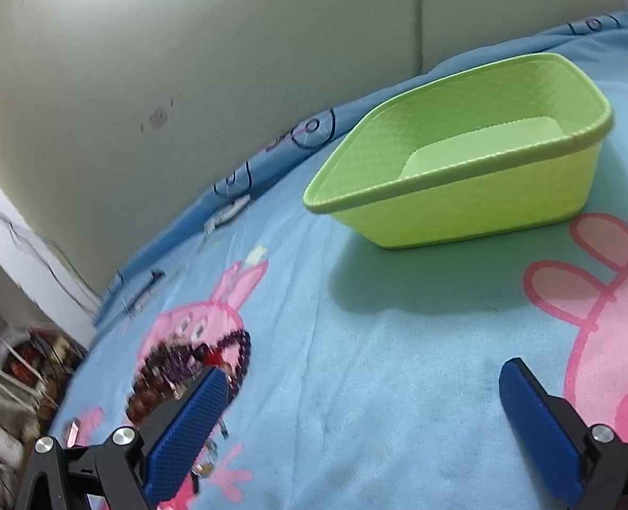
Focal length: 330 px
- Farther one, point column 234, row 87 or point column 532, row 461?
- point column 234, row 87
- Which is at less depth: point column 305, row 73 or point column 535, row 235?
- point column 535, row 235
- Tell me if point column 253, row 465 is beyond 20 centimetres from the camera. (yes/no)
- no
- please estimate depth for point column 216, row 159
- ~50.5 centimetres
